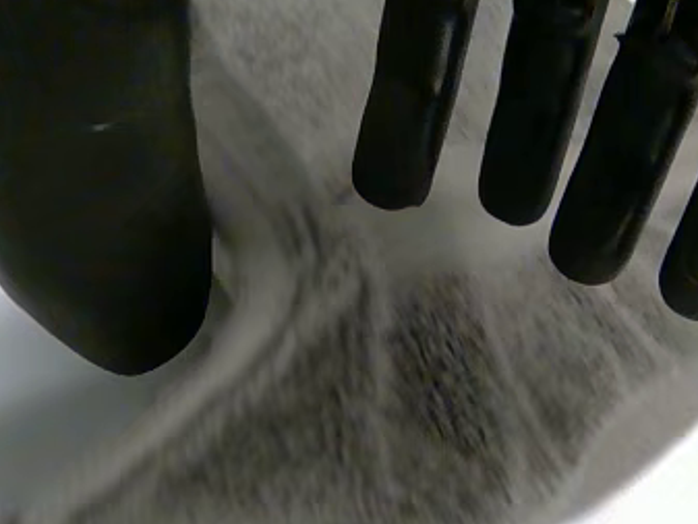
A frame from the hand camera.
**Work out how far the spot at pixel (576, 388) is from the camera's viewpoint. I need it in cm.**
20.6

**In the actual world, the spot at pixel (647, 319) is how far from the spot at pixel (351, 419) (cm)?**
11.0

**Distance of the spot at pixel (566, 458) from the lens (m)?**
0.191

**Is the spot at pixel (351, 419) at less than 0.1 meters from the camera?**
No.

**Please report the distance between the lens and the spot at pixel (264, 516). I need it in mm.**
148

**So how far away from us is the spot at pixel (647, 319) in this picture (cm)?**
23.4

